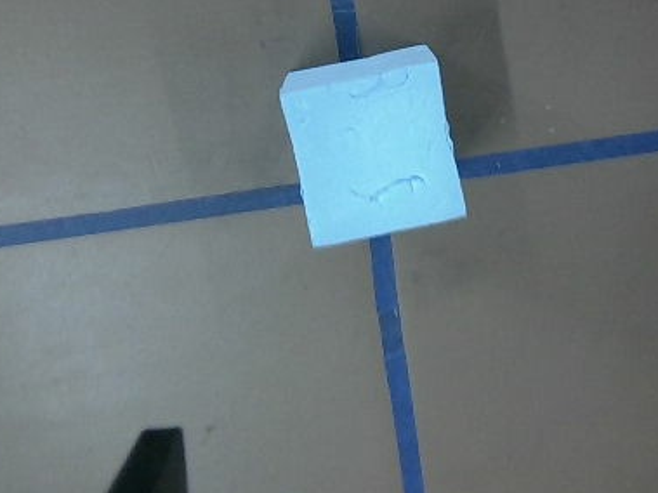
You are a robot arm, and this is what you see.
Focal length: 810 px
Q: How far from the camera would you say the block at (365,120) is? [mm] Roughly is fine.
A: 294
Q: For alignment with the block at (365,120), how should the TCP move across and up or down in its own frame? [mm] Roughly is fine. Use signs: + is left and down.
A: [13, -54]
